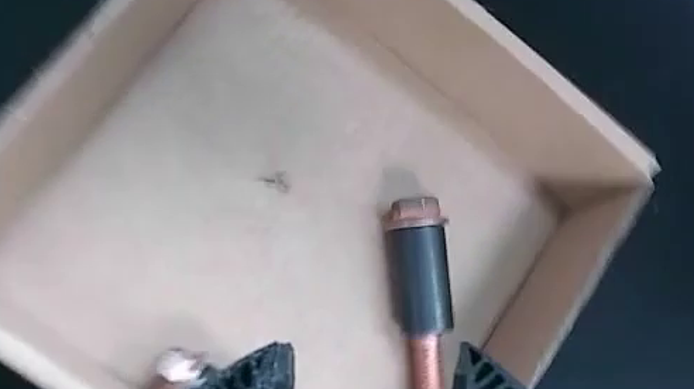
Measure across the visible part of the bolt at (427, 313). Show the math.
True span: about 1.9 cm
Edges: (398, 318), (452, 310)
Span in pixels = sqrt((452 - 398)^2 + (318 - 310)^2) = 55 px
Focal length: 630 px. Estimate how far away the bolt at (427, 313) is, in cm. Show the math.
Distance from the camera = focal length * true span / span in pixels = 630 * 1.9 / 55 = 21.8 cm
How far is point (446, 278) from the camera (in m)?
0.22
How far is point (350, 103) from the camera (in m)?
0.23
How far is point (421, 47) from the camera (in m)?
0.22
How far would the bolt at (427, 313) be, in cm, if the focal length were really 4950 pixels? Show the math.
Distance from the camera = focal length * true span / span in pixels = 4950 * 1.9 / 55 = 171.0 cm
